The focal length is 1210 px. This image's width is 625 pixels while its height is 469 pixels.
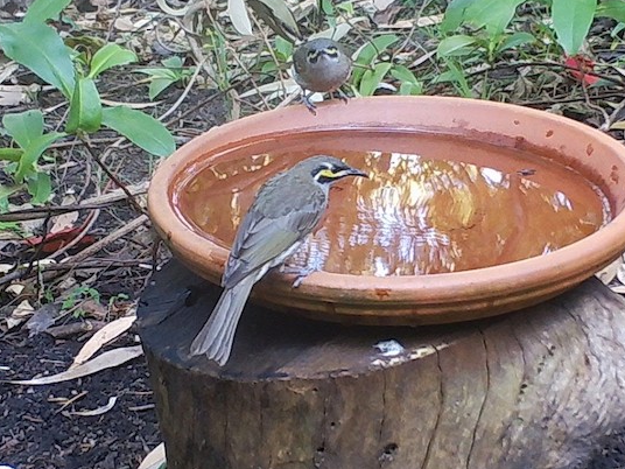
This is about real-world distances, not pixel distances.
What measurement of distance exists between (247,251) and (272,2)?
220 centimetres

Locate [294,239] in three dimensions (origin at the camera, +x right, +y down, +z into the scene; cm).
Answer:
(-4, 1, 268)

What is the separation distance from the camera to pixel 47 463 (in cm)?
352

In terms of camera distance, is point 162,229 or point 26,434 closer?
point 162,229

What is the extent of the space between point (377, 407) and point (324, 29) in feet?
9.60

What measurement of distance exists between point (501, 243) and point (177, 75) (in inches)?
98.5

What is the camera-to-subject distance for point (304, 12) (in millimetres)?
5774

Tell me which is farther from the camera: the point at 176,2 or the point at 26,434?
the point at 176,2

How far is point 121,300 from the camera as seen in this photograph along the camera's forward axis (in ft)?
13.8

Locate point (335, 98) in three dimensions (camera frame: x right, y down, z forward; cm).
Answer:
(7, -43, 387)

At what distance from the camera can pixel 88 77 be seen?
372 centimetres

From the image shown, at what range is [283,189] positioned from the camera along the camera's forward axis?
9.25 ft

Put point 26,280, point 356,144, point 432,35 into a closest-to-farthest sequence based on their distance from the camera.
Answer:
point 356,144
point 26,280
point 432,35

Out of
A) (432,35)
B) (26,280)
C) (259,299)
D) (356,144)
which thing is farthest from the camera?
(432,35)

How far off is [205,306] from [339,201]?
0.48m

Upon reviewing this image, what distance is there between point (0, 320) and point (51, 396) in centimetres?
53

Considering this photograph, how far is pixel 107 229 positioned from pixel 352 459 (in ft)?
7.04

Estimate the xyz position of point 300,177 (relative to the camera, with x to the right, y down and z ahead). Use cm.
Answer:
(-3, -13, 288)

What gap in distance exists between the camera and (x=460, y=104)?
3460 mm

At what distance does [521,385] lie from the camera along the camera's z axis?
9.15 feet

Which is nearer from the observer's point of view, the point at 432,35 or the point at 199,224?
the point at 199,224

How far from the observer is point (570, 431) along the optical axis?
9.37 feet

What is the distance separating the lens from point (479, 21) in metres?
4.28
